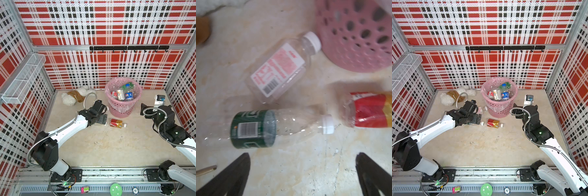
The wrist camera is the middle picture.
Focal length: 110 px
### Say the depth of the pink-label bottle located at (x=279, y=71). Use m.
0.199

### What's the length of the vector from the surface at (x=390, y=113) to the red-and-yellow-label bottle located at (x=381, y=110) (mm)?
13

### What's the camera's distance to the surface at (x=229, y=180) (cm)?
7.4

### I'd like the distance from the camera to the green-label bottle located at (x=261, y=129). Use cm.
17.4

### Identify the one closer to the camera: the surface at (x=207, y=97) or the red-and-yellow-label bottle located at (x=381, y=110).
red-and-yellow-label bottle located at (x=381, y=110)

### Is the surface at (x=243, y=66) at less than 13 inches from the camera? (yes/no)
Yes

